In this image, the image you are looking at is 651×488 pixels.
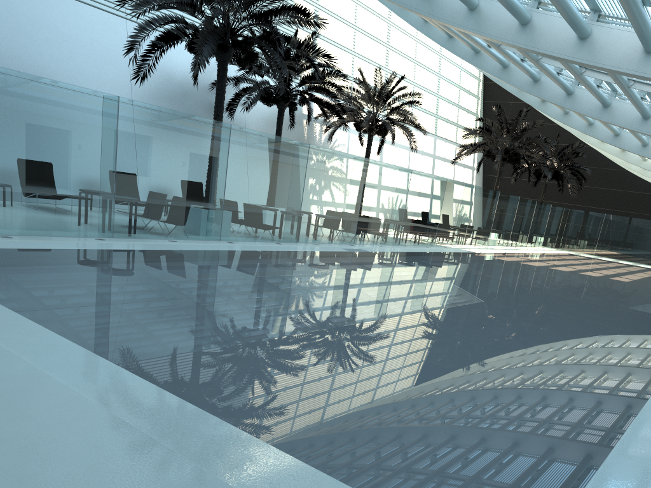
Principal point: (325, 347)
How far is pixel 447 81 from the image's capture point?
114ft

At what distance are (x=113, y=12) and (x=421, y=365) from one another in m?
16.9

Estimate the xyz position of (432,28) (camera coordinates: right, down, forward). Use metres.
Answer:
(3.03, -9.00, 15.67)

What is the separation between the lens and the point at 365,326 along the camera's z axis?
712 centimetres

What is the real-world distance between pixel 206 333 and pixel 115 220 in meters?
6.48

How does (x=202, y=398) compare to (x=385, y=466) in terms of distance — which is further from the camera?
(x=202, y=398)

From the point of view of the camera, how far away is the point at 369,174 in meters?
17.4

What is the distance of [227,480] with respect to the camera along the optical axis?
119 inches

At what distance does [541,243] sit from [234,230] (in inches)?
988

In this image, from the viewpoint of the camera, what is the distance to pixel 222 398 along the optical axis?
4.16 m

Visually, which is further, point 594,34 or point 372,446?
point 594,34

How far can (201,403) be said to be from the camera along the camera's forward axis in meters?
4.01

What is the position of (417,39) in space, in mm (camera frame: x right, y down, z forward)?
(5231, -17511, 31559)

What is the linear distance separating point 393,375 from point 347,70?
25086mm

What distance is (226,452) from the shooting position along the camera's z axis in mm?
3340

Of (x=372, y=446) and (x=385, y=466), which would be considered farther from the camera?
(x=372, y=446)

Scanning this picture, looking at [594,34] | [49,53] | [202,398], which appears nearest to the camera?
[202,398]

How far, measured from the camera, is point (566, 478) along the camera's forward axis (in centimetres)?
373

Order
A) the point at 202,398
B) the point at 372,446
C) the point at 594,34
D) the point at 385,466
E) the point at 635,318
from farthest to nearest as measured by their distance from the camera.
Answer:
the point at 635,318 → the point at 594,34 → the point at 202,398 → the point at 372,446 → the point at 385,466

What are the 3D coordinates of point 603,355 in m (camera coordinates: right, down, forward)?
(3.81, 0.12, 7.60)

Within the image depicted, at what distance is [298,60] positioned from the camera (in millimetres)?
18775

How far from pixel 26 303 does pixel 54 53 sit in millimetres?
13261

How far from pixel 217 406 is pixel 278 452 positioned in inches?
30.4
